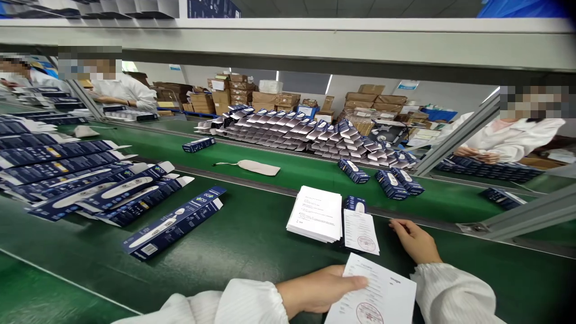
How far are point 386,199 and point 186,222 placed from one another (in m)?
0.619

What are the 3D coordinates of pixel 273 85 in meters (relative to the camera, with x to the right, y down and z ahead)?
(-0.247, -2.166, 3.001)

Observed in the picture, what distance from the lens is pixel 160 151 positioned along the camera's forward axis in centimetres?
68.3

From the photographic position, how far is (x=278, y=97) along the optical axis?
9.830 feet

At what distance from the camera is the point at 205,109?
4.065 m

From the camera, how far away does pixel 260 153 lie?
0.752 meters

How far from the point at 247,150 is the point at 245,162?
0.204 meters

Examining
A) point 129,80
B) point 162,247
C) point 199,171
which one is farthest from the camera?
point 129,80

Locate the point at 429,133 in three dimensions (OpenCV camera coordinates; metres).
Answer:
(3.371, -0.920, 3.304)

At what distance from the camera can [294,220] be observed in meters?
0.294

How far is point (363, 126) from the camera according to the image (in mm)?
3172

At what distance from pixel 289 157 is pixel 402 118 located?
4.172 meters

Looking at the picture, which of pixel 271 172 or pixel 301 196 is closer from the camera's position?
pixel 301 196

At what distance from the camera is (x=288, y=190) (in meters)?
0.490

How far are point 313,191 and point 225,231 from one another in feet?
0.839

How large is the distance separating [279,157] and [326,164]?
0.777ft

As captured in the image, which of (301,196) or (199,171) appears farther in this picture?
(199,171)

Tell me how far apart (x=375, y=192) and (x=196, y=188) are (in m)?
0.642

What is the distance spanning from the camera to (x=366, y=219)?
34.8 cm

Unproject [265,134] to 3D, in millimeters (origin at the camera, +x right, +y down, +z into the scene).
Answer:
(-115, -226, 855)

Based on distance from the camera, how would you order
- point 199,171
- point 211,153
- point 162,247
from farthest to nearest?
1. point 211,153
2. point 199,171
3. point 162,247

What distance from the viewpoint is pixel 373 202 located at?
492 millimetres
